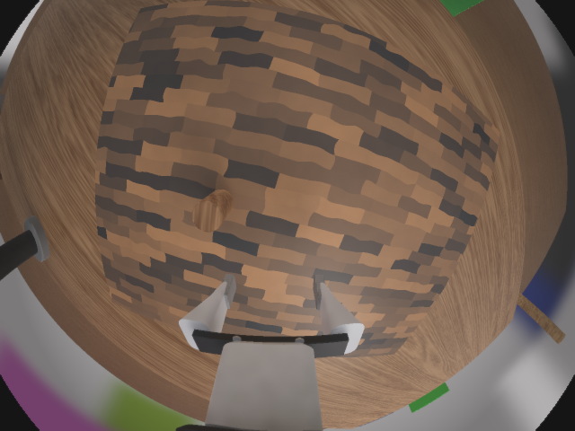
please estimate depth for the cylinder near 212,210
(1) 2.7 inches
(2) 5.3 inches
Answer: 2
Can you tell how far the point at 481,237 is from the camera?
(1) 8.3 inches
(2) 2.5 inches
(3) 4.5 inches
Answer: 1
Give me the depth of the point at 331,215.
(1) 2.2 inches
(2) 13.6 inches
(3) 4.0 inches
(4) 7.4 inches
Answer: 4
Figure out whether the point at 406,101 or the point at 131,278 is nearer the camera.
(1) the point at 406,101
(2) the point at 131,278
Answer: 1
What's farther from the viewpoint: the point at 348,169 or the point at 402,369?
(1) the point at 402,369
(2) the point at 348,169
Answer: 1
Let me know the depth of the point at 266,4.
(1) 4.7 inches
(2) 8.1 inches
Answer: 1
